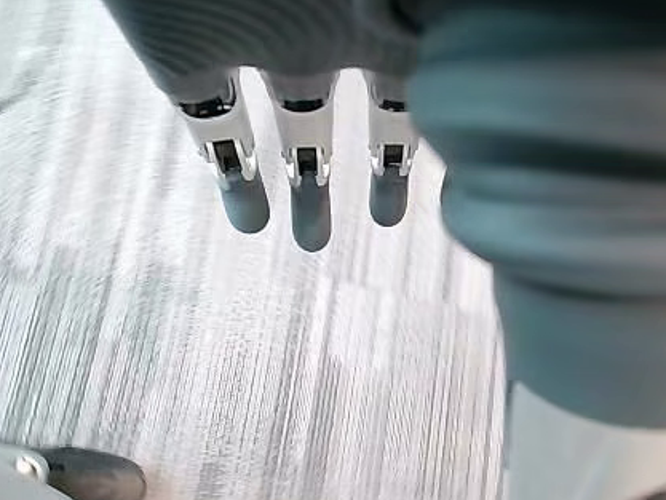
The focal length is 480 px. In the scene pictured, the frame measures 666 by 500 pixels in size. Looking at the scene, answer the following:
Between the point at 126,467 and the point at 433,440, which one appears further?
the point at 433,440

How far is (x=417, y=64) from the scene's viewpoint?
0.211 ft

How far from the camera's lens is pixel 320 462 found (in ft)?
1.914

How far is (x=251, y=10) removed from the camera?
7.4 cm

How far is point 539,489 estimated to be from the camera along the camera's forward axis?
0.225 feet

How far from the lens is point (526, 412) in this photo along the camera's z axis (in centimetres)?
6.7

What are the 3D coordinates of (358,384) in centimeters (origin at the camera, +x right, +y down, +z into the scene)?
(3.5, 18.0, 63.1)

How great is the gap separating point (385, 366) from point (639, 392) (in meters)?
0.618

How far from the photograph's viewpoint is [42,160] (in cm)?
54.5

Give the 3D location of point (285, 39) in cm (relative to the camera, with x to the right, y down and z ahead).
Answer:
(-0.8, -3.4, 8.3)

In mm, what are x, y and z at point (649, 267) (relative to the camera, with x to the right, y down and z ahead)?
(30, 2, 46)

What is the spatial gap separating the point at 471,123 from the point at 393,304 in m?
0.642

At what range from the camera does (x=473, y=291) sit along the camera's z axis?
75.7cm

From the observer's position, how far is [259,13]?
7.5 cm

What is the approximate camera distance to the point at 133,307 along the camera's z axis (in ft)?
1.780

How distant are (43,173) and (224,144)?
488mm

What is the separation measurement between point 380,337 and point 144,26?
61.1 cm

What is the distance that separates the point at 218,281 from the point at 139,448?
0.682ft

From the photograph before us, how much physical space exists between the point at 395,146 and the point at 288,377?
0.489 metres

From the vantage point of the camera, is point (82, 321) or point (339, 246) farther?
point (339, 246)

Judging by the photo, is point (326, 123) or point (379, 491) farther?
point (379, 491)

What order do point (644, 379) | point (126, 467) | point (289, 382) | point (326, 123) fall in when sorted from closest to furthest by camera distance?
point (644, 379) → point (326, 123) → point (126, 467) → point (289, 382)

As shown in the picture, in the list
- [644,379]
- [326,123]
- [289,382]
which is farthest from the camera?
[289,382]
